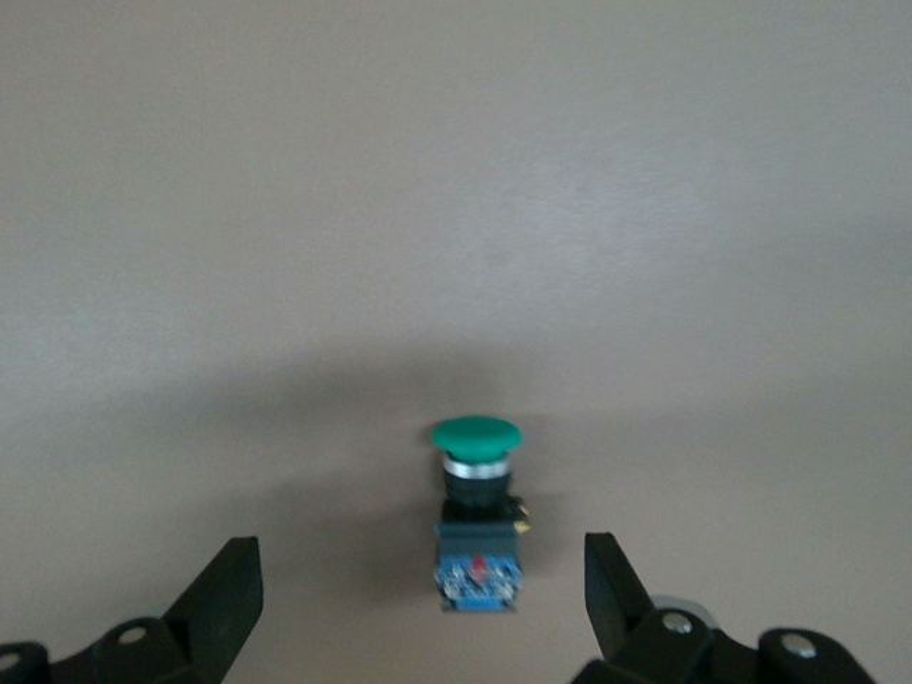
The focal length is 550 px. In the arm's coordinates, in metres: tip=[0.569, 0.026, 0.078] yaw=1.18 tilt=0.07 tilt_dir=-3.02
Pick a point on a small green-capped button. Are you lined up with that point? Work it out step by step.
Small green-capped button: pixel (478, 515)
Where the gripper would land: (440, 462)
Offset right in the image ≈ 0.018 m
Offset up in the image ≈ -0.017 m
Image right, in the arm's axes = (cos(yaw), sin(yaw)) = (cos(1.18), sin(1.18)) = (0.381, 0.925)
Image up, in the arm's axes = (-sin(yaw), cos(yaw)) = (-0.925, 0.381)
Move = offset right × image right + offset up × image up = 0.018 × (0.381, 0.925) + (-0.017) × (-0.925, 0.381) = (0.023, 0.010) m
Goal = tip + move = (0.569, 0.026) + (0.023, 0.010) = (0.592, 0.036) m
Distance to move = √(0.023² + 0.010²) = 0.025 m
Lined up (within 0.02 m)? 0.025 ≥ 0.02, so no
